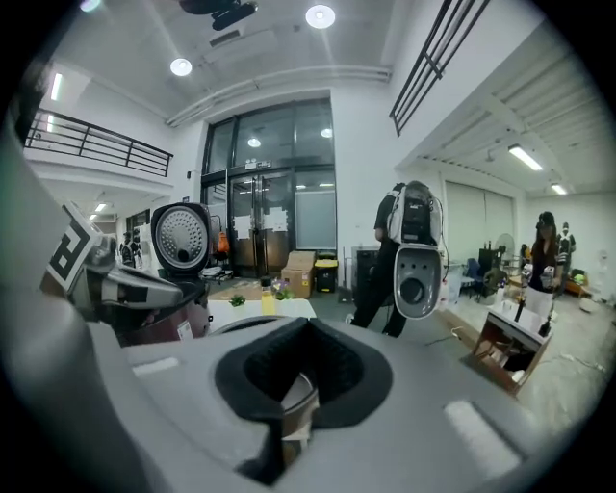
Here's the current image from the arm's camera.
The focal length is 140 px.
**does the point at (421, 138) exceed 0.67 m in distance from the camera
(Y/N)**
Y.

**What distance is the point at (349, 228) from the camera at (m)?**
About 2.70 m.

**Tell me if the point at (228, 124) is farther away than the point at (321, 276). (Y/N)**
Y.

